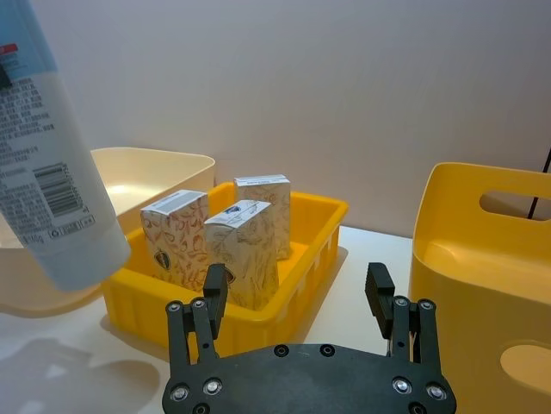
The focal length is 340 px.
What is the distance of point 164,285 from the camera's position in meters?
0.257

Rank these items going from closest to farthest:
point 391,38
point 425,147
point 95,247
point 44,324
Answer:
point 95,247 < point 44,324 < point 391,38 < point 425,147

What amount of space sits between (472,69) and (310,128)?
8.36 inches

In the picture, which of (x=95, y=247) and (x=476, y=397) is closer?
(x=95, y=247)

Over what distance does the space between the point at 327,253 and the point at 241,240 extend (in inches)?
5.34

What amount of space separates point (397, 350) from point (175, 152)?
54.4 cm

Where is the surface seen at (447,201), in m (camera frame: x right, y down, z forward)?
(0.223, -0.007, 0.440)

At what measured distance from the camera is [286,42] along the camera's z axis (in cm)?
46.4

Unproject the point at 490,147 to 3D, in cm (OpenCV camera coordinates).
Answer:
(26.4, -7.3, 41.6)

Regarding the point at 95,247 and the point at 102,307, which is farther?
the point at 102,307

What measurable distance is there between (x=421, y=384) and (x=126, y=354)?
0.847ft

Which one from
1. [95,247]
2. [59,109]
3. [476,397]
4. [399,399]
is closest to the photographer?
[399,399]

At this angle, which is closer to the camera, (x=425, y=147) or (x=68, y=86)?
(x=425, y=147)

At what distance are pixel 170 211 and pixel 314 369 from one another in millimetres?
224

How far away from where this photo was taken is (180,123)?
1.914 feet

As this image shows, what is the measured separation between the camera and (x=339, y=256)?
0.442m

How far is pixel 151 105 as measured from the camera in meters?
0.595

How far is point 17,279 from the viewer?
0.990ft

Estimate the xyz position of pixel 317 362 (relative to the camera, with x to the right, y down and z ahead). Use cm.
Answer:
(1.4, 5.4, 11.6)

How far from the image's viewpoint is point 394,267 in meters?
0.416

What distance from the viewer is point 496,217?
424 millimetres

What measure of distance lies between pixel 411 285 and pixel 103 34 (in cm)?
63.0

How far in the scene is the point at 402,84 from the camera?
0.428m
